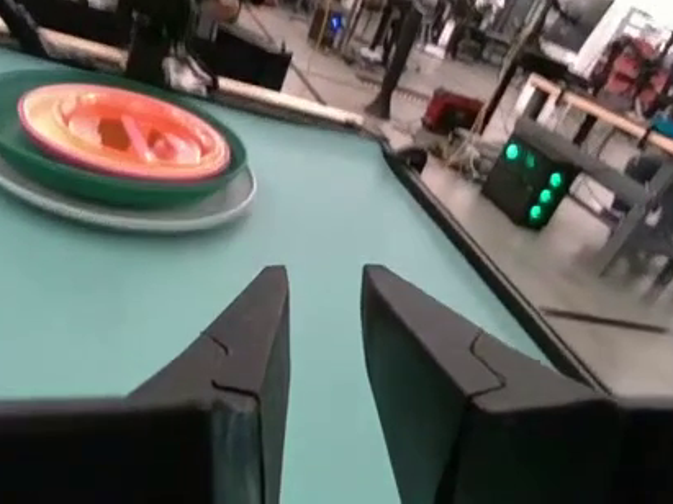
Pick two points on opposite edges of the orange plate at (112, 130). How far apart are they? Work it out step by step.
Actual size ≈ 18.8 cm
Opposite edges: (20, 113), (229, 153)
Size in the image = √((229 - 20)² + (153 - 113)²) = 213 px
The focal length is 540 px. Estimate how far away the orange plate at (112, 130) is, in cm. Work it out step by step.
Distance = focal length · actual size / size in the image = 540 · 18.8 / 213 = 47.7 cm
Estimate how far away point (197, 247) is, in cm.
41.9
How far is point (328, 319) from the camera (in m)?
0.39
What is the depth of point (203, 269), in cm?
39.6
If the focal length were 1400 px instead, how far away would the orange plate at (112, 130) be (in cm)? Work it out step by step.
Distance = focal length · actual size / size in the image = 1400 · 18.8 / 213 = 123.6 cm
